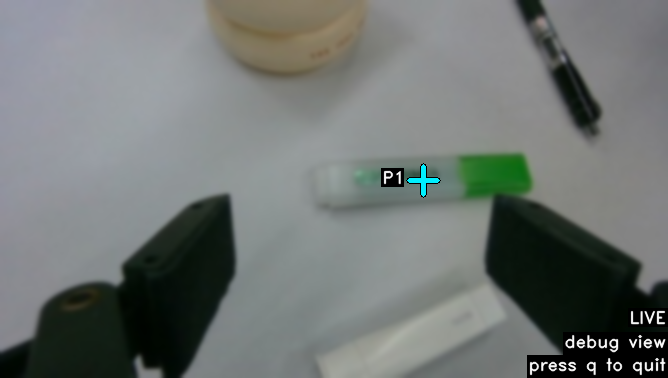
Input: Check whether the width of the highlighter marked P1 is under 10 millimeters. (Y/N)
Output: N
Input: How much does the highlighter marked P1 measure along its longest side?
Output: 120 millimeters
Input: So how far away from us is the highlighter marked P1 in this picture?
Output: 185 millimeters
